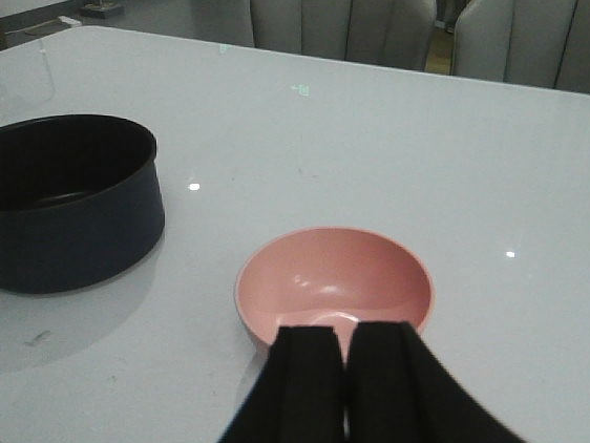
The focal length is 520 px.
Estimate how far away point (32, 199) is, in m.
0.508
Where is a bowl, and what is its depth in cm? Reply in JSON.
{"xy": [330, 276], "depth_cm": 40.8}
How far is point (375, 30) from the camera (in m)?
1.077
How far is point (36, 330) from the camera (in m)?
0.394
